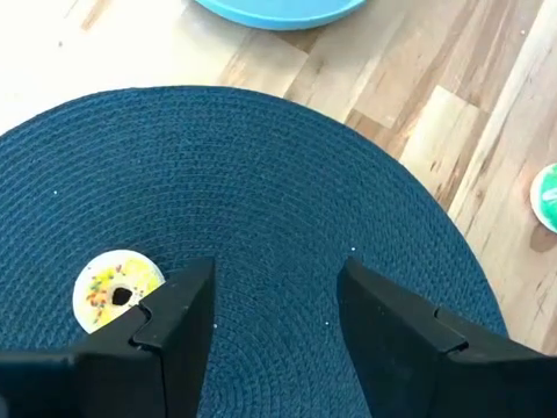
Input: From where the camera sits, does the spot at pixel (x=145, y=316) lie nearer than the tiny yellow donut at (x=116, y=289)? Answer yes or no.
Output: yes
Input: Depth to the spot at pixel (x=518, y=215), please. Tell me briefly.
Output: Close to 26.5 centimetres.
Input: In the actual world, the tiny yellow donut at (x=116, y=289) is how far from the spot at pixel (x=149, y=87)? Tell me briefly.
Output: ~13.0 centimetres
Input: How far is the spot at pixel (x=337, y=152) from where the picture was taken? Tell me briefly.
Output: It's roughly 25.1 centimetres from the lens.
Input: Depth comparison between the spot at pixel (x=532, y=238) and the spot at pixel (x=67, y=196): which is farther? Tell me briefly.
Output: The spot at pixel (x=532, y=238) is the farther one.
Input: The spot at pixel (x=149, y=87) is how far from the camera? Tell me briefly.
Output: 24.0 centimetres or so.
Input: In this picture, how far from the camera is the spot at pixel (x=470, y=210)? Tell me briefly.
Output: 26.0 centimetres from the camera.
